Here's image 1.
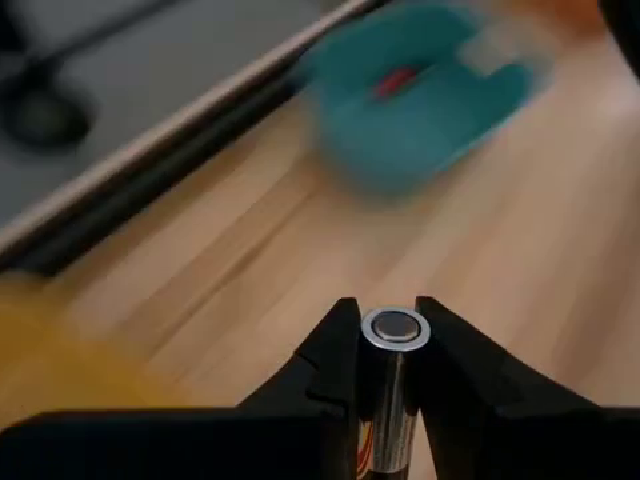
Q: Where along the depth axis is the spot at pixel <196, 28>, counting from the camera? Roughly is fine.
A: That's 1246 millimetres.
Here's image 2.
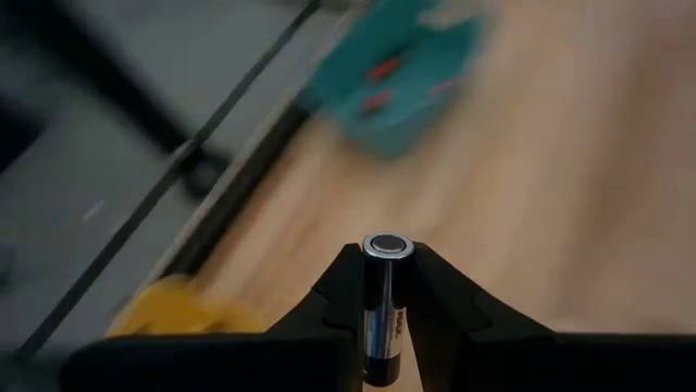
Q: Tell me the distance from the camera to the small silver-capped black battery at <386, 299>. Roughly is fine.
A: Estimated at 89 millimetres.
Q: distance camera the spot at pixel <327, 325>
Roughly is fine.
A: Roughly 59 millimetres from the viewpoint.
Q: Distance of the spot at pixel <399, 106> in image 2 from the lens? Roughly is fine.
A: Maybe 334 millimetres.
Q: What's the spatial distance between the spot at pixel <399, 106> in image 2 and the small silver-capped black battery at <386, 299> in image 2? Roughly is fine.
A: Roughly 272 millimetres in a straight line.
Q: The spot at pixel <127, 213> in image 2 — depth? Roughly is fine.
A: About 1441 millimetres from the camera.
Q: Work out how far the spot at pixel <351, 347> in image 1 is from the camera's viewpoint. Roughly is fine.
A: About 76 millimetres from the camera.
